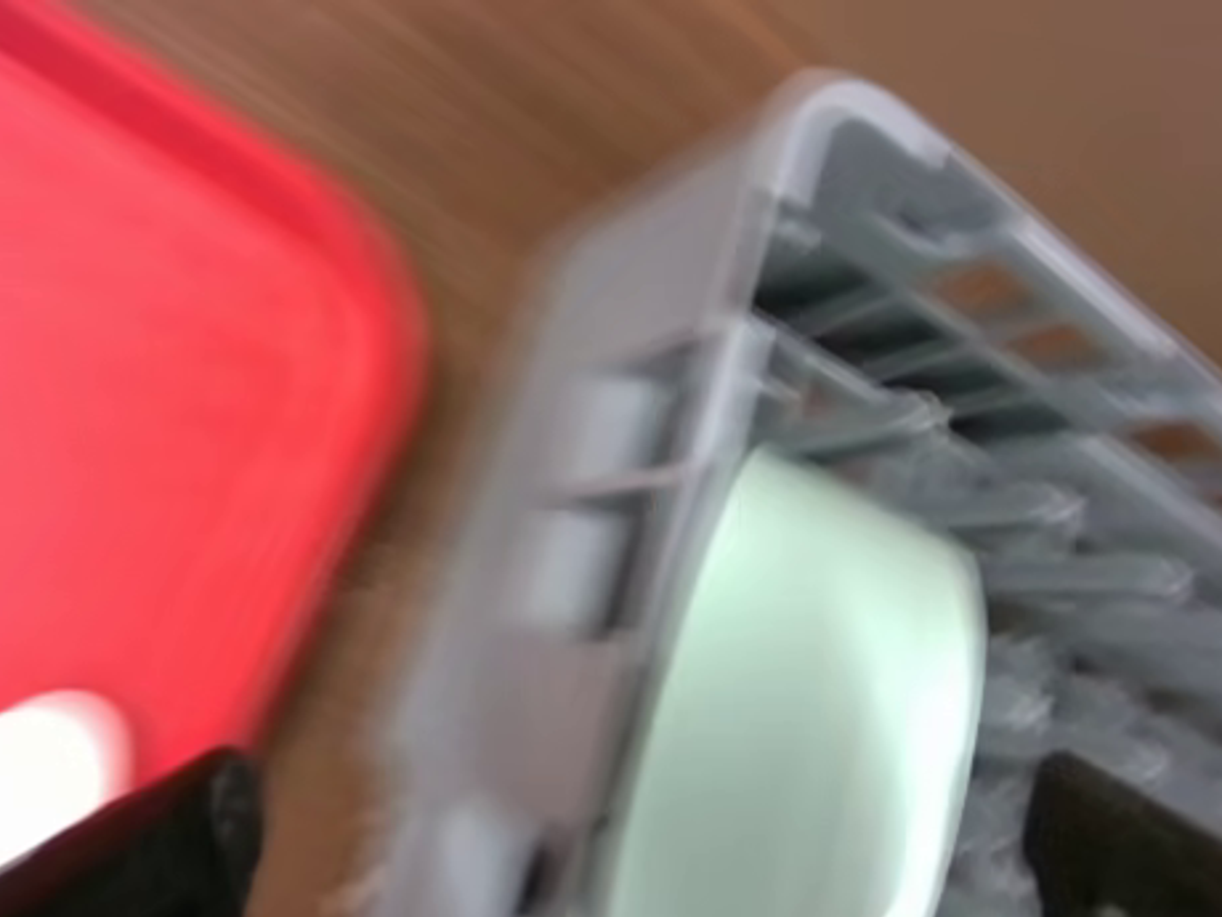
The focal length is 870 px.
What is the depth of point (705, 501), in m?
0.148
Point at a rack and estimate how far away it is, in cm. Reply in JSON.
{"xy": [575, 532], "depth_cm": 17.1}
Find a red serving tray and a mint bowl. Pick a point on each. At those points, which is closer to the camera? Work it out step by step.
Red serving tray: at (67, 349), depth ≈ 18.2 cm
Mint bowl: at (824, 705), depth ≈ 13.7 cm
Compare the depths: 13.7 < 18.2
Answer: mint bowl
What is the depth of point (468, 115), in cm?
24.1
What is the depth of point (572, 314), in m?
0.215
